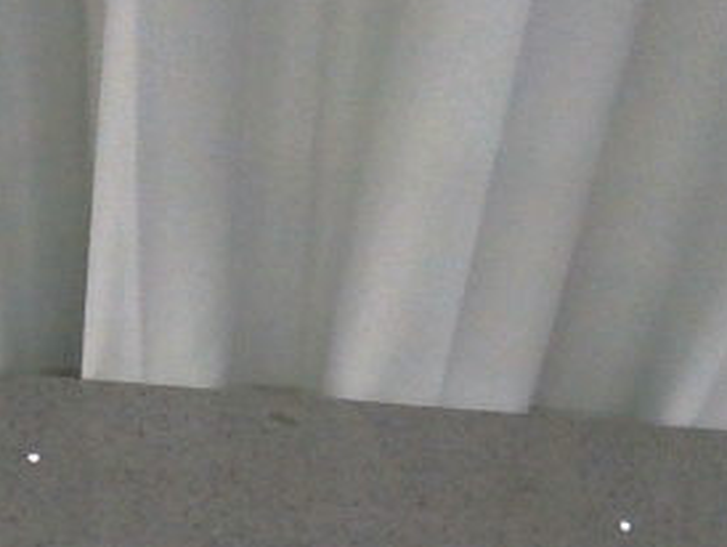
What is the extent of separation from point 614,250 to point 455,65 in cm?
15.2

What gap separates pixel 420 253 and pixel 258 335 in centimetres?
11.5

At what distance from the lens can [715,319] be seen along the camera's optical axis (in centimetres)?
62.7

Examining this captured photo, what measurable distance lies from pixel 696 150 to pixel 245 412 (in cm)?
27.8

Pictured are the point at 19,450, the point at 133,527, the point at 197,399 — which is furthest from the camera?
the point at 197,399

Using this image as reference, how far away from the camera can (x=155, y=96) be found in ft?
1.736

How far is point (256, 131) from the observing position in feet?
1.862

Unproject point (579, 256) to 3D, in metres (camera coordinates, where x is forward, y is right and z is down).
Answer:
(0.612, 0.116, -0.007)

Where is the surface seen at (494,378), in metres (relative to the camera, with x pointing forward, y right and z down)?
(0.632, 0.075, 0.062)

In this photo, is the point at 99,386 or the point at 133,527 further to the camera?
the point at 99,386

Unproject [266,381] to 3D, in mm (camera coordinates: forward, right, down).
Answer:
(650, -60, 66)

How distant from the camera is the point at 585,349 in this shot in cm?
64.8

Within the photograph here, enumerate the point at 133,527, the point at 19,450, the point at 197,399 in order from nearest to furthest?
the point at 133,527 → the point at 19,450 → the point at 197,399

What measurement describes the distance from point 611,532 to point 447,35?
260 millimetres

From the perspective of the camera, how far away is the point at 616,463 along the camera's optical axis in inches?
24.02

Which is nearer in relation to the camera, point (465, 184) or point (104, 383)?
point (465, 184)

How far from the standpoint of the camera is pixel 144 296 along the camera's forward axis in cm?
58.8

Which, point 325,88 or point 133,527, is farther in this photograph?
point 325,88

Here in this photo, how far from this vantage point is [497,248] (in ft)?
1.932

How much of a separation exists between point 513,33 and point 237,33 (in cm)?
13.0

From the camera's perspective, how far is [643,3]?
21.44 inches

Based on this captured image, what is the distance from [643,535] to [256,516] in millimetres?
199

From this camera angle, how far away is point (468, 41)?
52.7 cm
